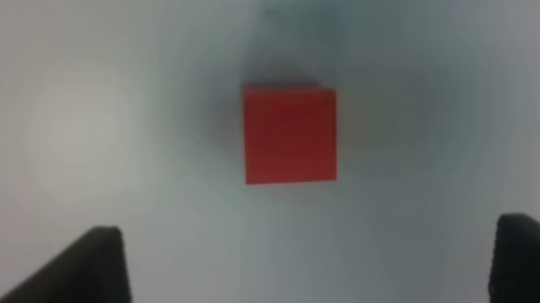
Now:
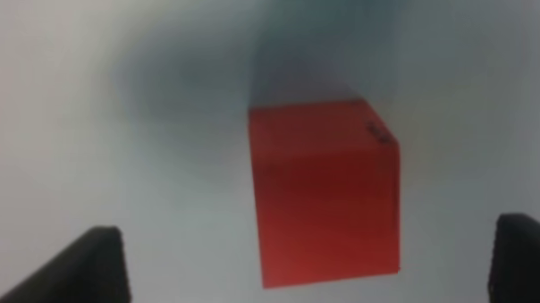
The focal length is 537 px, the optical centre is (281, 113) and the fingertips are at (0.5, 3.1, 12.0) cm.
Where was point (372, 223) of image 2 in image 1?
[318, 142]
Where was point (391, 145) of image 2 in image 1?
[330, 92]
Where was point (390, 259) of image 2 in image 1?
[329, 168]
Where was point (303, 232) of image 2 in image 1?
[274, 146]
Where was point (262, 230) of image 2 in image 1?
[247, 144]
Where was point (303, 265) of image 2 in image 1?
[273, 169]
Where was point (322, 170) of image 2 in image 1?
[287, 105]
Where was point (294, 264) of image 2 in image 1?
[267, 168]
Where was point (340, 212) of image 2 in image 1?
[297, 133]
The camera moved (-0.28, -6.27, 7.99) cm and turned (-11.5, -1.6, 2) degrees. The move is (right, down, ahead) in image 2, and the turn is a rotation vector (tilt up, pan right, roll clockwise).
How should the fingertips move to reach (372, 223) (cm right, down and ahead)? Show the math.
In image 1: (318, 142)
Lens distortion: small
With the camera's turn undone = (318, 142) rotated by (11.5, 1.6, -2) degrees = (333, 32)
Disparity in y = 32 - 223 = -191 px
Pixels from centre = 32 - 113 = -81 px
Depth = (focal length · move down - pixels from centre · move ahead) / disparity = (537 · (-6.27) - (-81) · 7.99) / (-191) = (-3366.99 - (-647.19)) / (-191) = -2719.8 / (-191) = 14.2 cm
Right of the camera = (x - centre x) · depth / focal length = (372 - 281) · 14.2 / 537 = 2.4 cm
Down from the camera = (y - centre y) · depth / focal length = (223 - 113) · 14.2 / 537 = 2.9 cm
From the fingertips = (right, down, depth) - fingertips = (2.4, 2.9, 14.2) - (0.5, 3.1, 12.0) = (1.9, -0.2, 2.2) cm
Would closing now pinch that exact spot? no
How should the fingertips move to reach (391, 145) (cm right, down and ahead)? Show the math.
In image 1: (330, 92)
Lens distortion: small
With the camera's turn undone = (330, 92) rotated by (11.5, 1.6, -2) degrees = (344, -21)
Disparity in y = -21 - 145 = -166 px
Pixels from centre = -21 - 113 = -134 px
Depth = (focal length · move down - pixels from centre · move ahead) / disparity = (537 · (-6.27) - (-134) · 7.99) / (-166) = (-3366.99 - (-1070.66)) / (-166) = -2296.33 / (-166) = 13.8 cm
Right of the camera = (x - centre x) · depth / focal length = (391 - 281) · 13.8 / 537 = 2.8 cm
Down from the camera = (y - centre y) · depth / focal length = (145 - 113) · 13.8 / 537 = 0.8 cm
From the fingertips = (right, down, depth) - fingertips = (2.8, 0.8, 13.8) - (0.5, 3.1, 12.0) = (2.3, -2.3, 1.8) cm
Would closing now pinch that exact spot? no
